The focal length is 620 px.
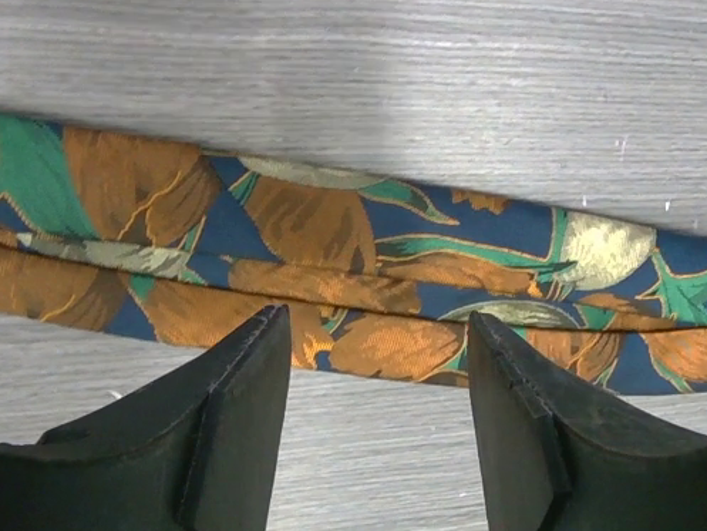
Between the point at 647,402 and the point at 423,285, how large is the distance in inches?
4.94

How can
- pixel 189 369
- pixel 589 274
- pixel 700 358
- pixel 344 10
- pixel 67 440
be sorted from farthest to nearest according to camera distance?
pixel 700 358
pixel 589 274
pixel 344 10
pixel 189 369
pixel 67 440

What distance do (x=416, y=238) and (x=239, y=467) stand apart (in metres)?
0.108

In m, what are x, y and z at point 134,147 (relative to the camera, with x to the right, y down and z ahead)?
(-0.060, -0.033, 0.171)

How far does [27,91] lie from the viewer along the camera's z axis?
0.166m

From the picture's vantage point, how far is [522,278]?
203 mm

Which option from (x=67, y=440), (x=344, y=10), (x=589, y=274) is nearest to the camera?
(x=67, y=440)

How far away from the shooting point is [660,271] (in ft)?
0.696

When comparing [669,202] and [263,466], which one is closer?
[263,466]

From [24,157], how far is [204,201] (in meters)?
0.047

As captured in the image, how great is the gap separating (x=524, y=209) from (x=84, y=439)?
16.0 centimetres

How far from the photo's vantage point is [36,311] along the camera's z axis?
7.15 inches

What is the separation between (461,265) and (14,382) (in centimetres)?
14.6

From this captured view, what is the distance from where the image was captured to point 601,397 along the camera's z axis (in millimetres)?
88

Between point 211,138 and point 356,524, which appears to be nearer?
point 211,138

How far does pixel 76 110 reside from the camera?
170 millimetres

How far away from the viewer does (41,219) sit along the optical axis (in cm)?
16.9

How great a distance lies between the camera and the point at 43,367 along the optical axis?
7.83 inches

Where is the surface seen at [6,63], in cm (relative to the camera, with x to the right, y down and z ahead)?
(-9.0, -5.3, 16.2)

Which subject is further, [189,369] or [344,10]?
[344,10]

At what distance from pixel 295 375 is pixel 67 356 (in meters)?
0.073

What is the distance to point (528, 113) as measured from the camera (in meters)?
0.193

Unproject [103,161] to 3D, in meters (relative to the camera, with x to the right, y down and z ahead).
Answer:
(-0.067, -0.028, 0.169)
